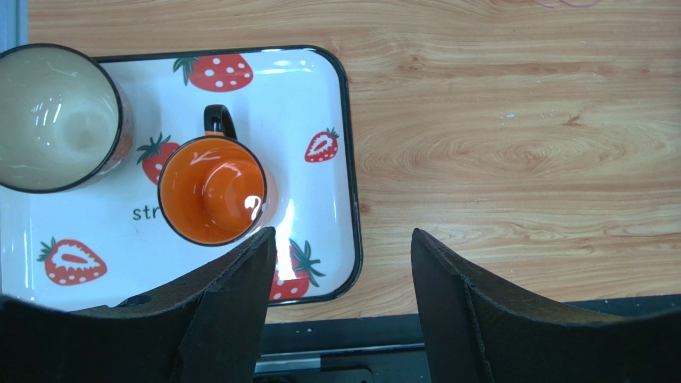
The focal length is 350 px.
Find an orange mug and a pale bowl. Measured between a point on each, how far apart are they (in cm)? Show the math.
Orange mug: pixel (212, 189), depth ≈ 35.5 cm
Pale bowl: pixel (51, 115), depth ≈ 33.3 cm
Offset in the image plane ≈ 16.6 cm
Depth offset = 35.5 - 33.3 = 2.2 cm
Total distance = sqrt(offset in the image plane^2 + depth offset^2) = sqrt(16.6^2 + 2.2^2) = 16.7 cm
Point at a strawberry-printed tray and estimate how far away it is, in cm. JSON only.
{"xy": [350, 160], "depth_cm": 36.5}
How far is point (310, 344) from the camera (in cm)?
37.3
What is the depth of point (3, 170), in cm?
28.6
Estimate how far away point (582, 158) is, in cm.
39.2
